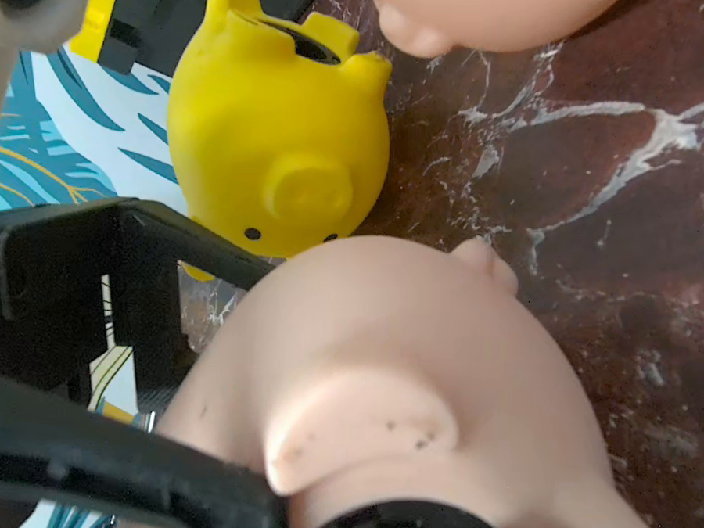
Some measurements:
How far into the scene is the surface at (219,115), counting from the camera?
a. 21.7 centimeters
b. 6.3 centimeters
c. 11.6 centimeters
a

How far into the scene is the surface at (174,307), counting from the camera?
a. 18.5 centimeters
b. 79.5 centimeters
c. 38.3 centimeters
a

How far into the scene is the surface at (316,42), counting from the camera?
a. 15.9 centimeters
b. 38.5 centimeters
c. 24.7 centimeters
c

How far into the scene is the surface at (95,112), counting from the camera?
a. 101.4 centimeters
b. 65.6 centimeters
b

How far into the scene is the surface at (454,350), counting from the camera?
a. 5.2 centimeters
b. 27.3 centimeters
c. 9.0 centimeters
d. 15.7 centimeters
c

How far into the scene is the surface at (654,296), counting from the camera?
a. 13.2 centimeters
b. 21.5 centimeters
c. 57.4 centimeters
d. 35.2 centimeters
a

